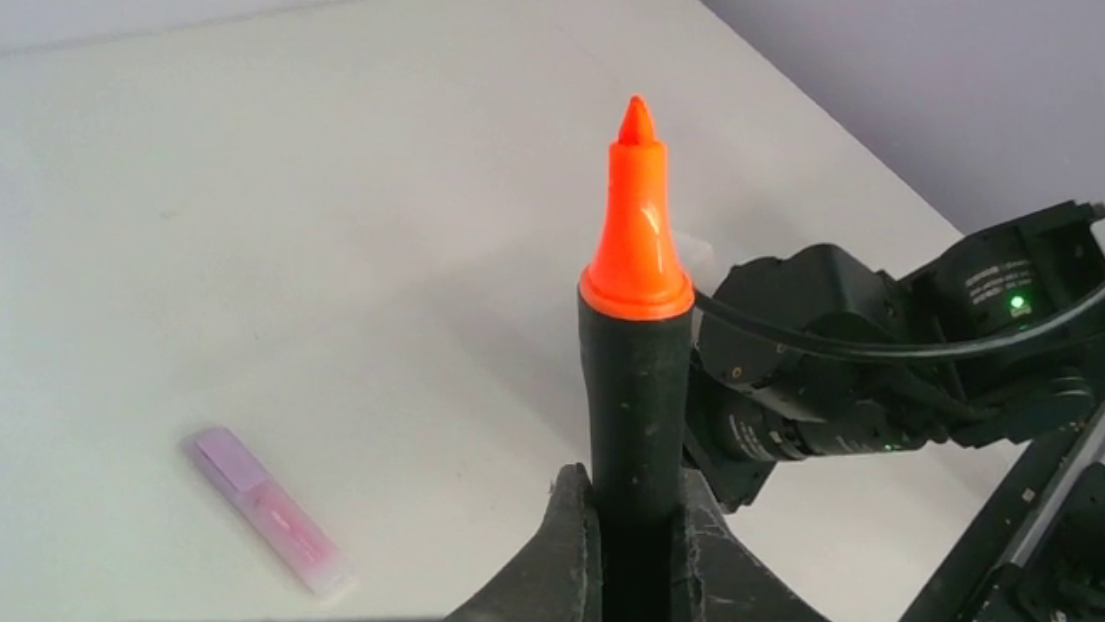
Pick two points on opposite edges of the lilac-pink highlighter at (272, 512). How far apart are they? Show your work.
True size: about 11.9 cm
Edge pixels: (199, 433), (341, 588)
Apparent size = sqrt((341 - 199)^2 + (588 - 433)^2) = 210 px
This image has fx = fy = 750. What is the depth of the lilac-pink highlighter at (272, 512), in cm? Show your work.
Distance = focal length * true size / apparent size = 750 * 11.9 / 210 = 42.5 cm
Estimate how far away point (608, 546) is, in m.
0.100
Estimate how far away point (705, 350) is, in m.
0.319
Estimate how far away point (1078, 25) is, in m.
0.697
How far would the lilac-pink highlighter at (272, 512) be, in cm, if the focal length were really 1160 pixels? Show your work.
Distance = focal length * true size / apparent size = 1160 * 11.9 / 210 = 65.7 cm
